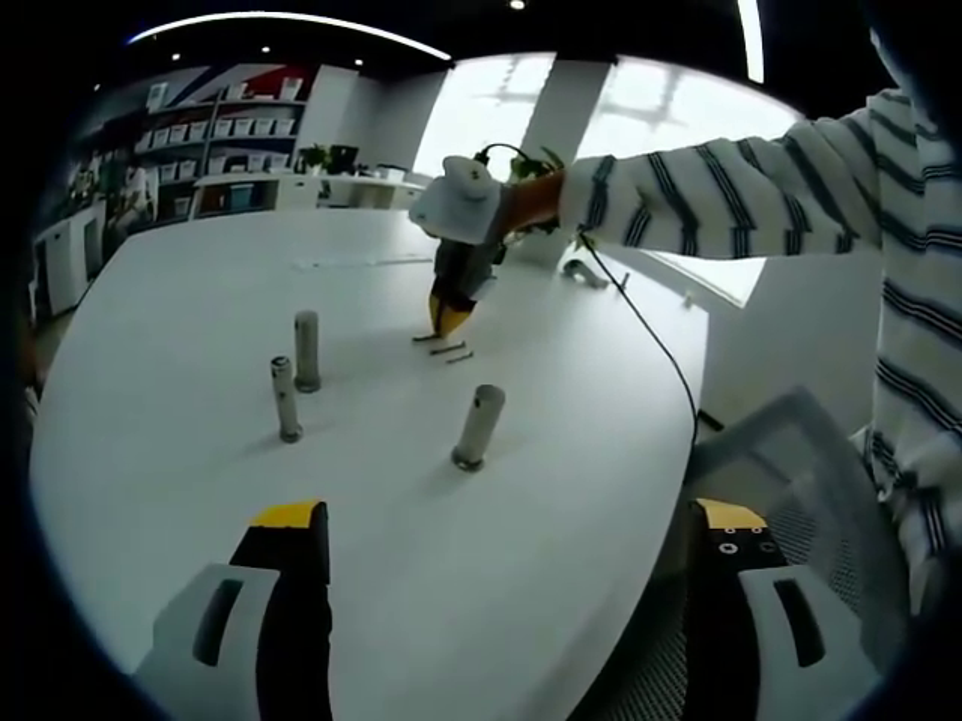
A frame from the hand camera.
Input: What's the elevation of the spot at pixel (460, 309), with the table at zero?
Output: 4.8 cm.
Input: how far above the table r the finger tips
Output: 7.6 cm.
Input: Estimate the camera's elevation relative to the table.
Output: 18.1 cm.
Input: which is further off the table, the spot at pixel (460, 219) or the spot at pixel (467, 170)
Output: The spot at pixel (467, 170).
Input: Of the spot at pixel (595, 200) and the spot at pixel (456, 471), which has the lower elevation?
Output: The spot at pixel (456, 471).
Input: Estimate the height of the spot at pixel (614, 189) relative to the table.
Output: 21.8 cm.
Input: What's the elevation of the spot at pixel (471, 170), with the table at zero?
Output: 18.9 cm.
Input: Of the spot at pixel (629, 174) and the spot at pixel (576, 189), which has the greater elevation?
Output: The spot at pixel (629, 174).
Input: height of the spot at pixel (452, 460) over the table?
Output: 0.0 cm.
